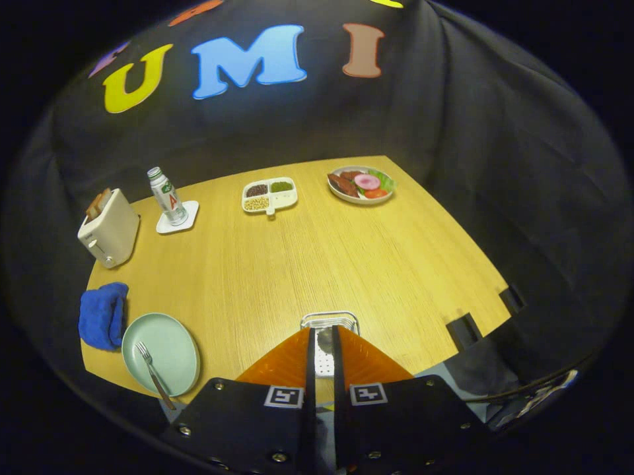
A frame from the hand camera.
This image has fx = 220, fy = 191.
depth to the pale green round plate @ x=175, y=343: 290 millimeters
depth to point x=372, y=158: 823 millimeters
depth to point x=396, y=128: 714 millimeters
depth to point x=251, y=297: 383 millimeters
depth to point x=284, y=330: 330 millimeters
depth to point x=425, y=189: 823 millimeters
